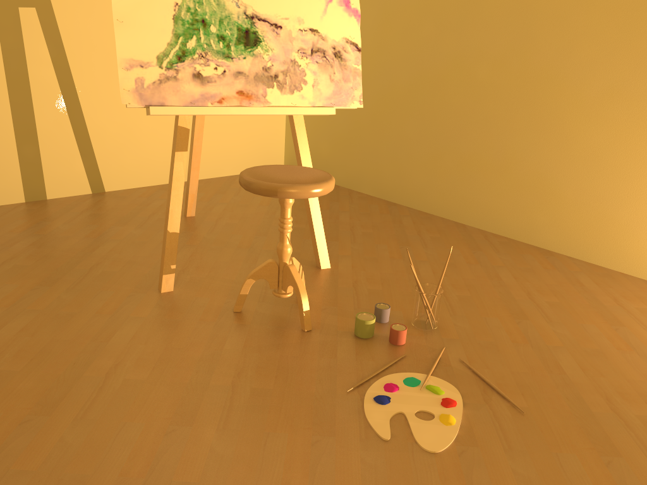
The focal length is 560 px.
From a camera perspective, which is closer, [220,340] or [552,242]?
[220,340]

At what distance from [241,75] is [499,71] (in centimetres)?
159

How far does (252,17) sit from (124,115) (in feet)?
5.50

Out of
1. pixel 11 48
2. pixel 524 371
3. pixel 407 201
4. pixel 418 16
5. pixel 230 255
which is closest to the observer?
pixel 524 371

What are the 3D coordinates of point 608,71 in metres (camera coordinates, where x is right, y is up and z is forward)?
(1.38, 0.83, 2.72)

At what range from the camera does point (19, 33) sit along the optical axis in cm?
308

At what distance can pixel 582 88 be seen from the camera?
2820mm

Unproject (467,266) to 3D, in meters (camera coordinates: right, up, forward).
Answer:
(0.72, -0.12, 2.79)

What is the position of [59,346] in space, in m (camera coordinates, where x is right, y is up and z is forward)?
(-0.88, -0.35, 1.87)

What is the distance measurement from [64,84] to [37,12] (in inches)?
15.7

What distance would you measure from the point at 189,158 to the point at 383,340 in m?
1.62

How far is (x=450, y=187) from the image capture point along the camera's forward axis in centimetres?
350

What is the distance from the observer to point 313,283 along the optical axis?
248 centimetres

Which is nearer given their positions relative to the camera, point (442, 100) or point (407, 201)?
point (442, 100)

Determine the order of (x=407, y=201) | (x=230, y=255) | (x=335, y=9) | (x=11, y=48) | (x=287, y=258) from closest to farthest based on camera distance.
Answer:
1. (x=287, y=258)
2. (x=335, y=9)
3. (x=230, y=255)
4. (x=11, y=48)
5. (x=407, y=201)

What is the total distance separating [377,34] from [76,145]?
2.04m

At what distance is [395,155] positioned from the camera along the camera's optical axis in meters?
3.78

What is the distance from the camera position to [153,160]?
12.6 feet

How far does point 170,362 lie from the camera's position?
71.5 inches

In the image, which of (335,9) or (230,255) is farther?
(230,255)

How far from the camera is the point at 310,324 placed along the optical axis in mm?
2070

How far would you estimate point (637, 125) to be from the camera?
2.67 m

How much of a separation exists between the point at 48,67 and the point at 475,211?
2.64m
